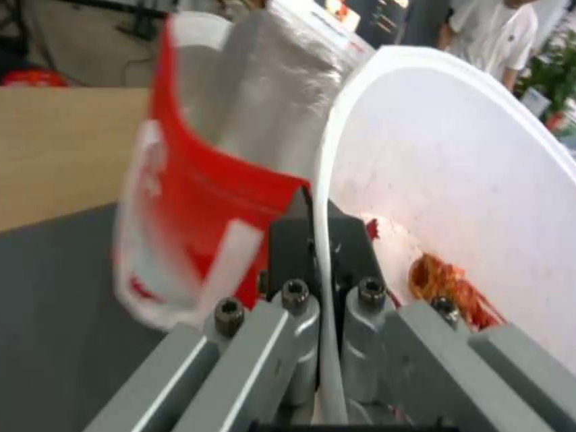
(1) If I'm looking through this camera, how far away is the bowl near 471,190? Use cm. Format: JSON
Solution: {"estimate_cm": 21.7}
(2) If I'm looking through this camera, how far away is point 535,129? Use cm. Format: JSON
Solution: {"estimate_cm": 20.2}
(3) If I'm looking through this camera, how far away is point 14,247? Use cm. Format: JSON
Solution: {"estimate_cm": 41.7}
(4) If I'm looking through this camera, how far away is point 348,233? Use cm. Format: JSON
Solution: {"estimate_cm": 12.1}
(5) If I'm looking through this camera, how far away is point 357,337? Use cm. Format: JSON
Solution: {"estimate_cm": 9.6}
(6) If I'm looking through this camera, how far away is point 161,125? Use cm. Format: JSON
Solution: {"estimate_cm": 24.4}
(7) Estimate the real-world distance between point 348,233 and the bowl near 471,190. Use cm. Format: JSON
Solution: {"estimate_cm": 13.9}
